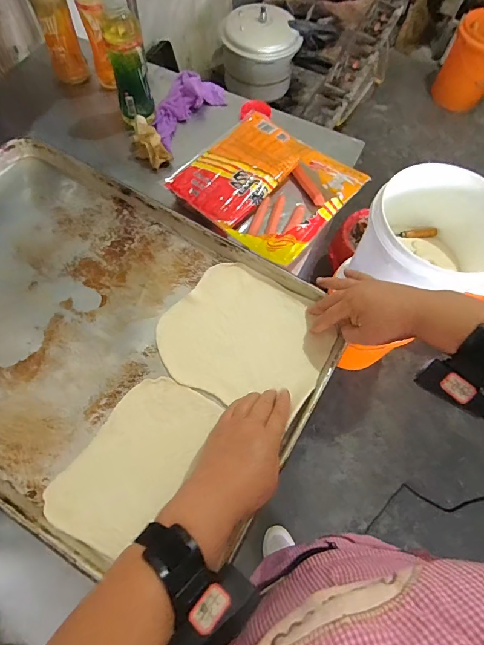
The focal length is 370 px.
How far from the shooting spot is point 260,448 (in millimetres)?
369

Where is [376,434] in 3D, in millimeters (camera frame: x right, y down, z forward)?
(474, 395, 1310)

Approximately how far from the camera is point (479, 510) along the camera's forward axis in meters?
1.29

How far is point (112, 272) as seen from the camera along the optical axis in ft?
1.72

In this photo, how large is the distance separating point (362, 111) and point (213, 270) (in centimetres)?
204.0

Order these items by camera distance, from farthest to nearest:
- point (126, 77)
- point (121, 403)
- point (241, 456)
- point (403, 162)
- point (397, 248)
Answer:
point (403, 162) > point (397, 248) > point (126, 77) > point (121, 403) > point (241, 456)

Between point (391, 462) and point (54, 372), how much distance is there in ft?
3.84

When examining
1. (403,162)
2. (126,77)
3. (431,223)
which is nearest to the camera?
(126,77)

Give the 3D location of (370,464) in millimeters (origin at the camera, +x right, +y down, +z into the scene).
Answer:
(442, 490, 1280)

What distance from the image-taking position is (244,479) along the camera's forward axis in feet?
1.14

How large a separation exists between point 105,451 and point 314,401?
24.7 cm

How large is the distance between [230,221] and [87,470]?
43.5 cm

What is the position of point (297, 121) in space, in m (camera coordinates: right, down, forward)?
(0.116, -0.420, 0.780)

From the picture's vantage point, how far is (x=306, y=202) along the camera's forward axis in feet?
2.31

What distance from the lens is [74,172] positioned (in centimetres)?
58.7

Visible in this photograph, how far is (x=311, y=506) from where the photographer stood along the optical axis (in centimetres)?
123.4

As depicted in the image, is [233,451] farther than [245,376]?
No

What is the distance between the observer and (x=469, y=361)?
0.36m

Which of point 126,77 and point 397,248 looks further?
point 397,248

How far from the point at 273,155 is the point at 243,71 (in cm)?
85.5

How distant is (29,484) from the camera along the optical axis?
0.41 meters

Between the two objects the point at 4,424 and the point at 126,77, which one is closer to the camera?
the point at 4,424

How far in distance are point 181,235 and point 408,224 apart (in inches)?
31.15
